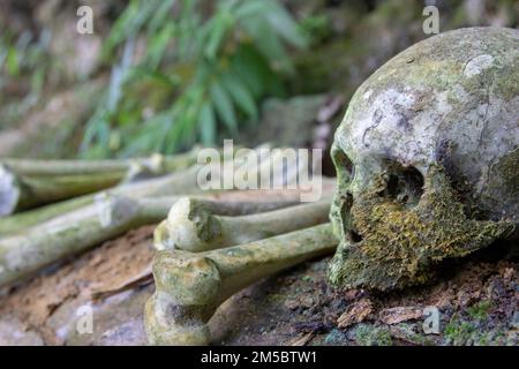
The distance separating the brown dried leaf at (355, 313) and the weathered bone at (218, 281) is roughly 9.8cm.
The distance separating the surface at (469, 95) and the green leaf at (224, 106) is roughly 85.5cm.
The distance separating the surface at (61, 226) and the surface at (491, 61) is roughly 46.0cm.
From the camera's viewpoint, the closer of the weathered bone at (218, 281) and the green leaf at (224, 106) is the weathered bone.
